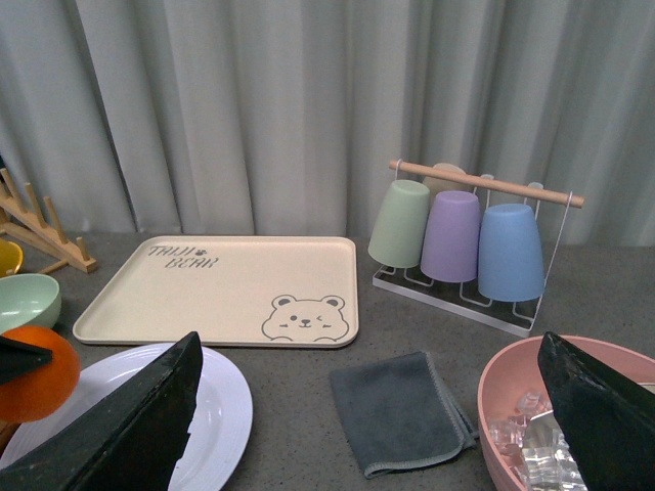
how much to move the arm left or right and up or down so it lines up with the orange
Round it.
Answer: 24 centimeters left, 18 centimeters down.
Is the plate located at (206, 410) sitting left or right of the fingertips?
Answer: Left.
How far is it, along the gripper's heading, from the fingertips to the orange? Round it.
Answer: 15 centimeters.
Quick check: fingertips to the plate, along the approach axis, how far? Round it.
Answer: 21 centimeters.
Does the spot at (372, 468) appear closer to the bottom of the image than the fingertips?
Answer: Yes.
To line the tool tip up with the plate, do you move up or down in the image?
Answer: Down.
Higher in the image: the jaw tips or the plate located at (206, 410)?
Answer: The jaw tips.
